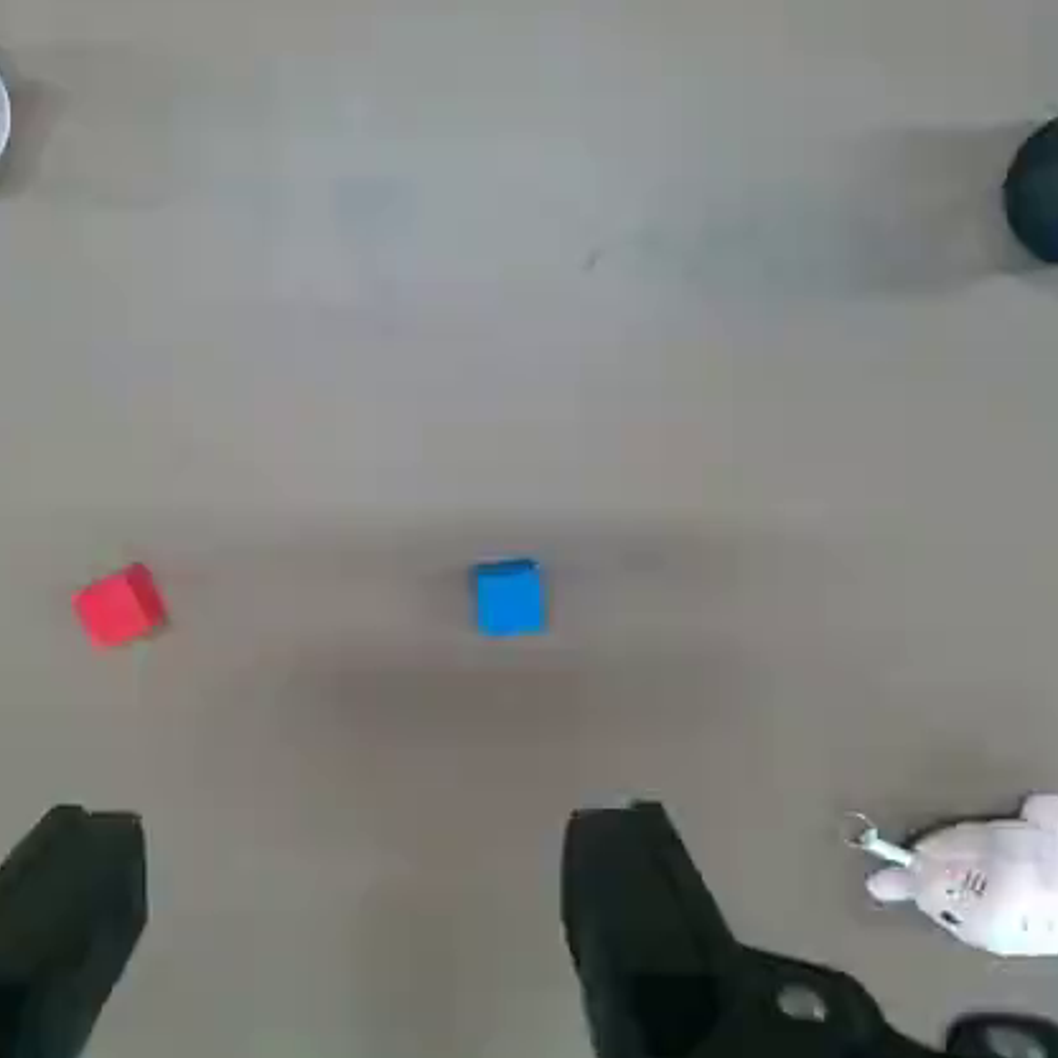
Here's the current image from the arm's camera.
If a scanner bar swept this photo starting at its right side, which would it pass over sooner, the blue block at (507, 596) or the red block at (118, 606)?
the blue block
If I pad the canvas so the red block at (118, 606) ends up centred, which side needs the extra padding, right or left?
left
